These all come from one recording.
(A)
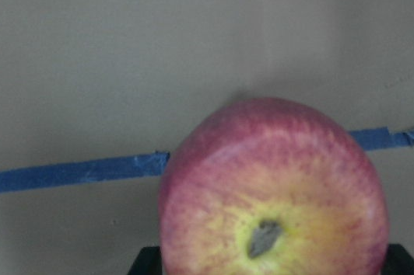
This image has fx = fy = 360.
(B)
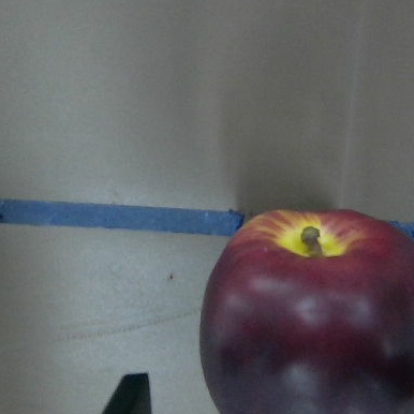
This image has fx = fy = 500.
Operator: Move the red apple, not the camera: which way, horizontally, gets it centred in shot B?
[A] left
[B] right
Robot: [A]
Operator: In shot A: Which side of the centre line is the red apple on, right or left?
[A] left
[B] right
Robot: [B]
